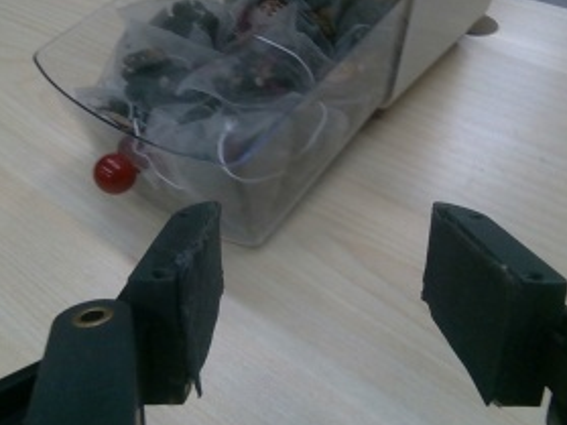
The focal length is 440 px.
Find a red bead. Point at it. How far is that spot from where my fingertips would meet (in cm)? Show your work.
Where the fingertips would meet: pixel (318, 228), depth ≈ 11.2 cm
Red bead: pixel (114, 171), depth ≈ 18.2 cm
Ahead = object depth - fingertip depth = 18.2 - 11.2 = 7.0 cm
Right of the fingertips ≈ -7.8 cm
Down from the fingertips ≈ -1.9 cm
Total distance = sqrt(ahead^2 + right^2 + down^2) = sqrt(7.0^2 + (-7.8)^2 + (-1.9)^2) = 10.7 cm
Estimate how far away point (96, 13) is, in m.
0.208
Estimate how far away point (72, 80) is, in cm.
20.3
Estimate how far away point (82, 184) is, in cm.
22.6
